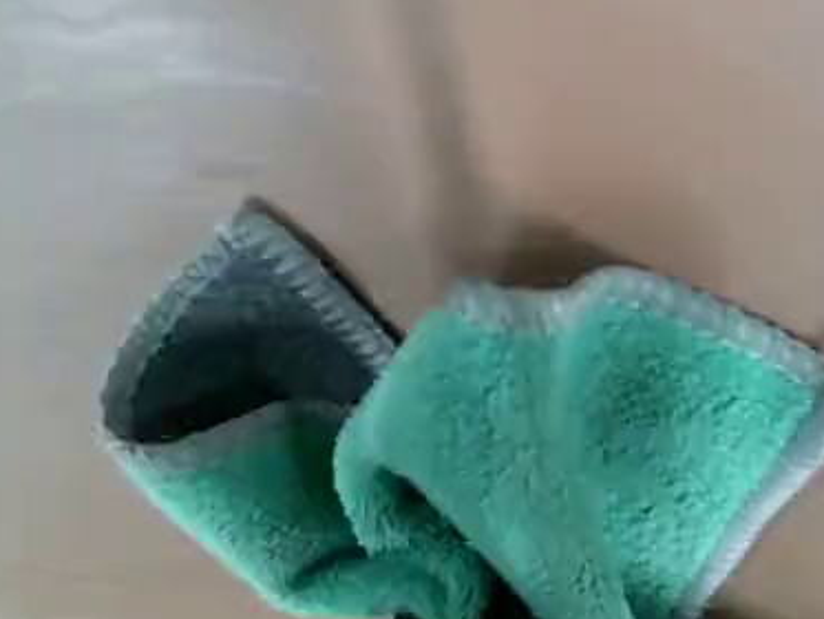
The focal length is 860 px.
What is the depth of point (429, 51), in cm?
10.5
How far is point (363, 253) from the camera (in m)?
0.12
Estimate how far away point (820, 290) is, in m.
0.11
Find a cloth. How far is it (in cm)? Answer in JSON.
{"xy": [590, 443], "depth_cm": 11.7}
